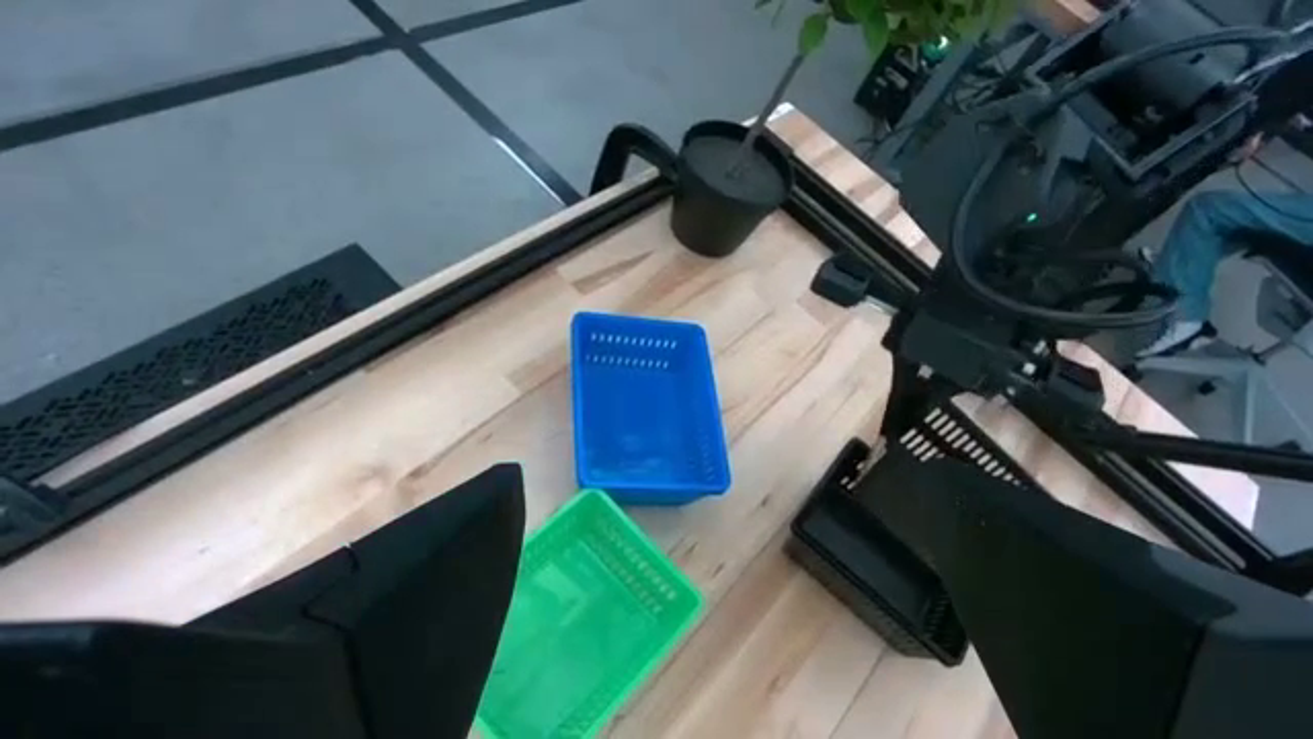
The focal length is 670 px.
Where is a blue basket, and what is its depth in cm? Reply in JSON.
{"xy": [649, 432], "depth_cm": 57.7}
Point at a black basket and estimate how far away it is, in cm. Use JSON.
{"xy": [864, 551], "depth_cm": 57.8}
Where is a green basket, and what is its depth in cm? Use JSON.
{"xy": [604, 604], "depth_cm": 48.2}
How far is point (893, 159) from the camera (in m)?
2.42
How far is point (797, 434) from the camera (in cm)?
63.0
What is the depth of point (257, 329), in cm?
80.9
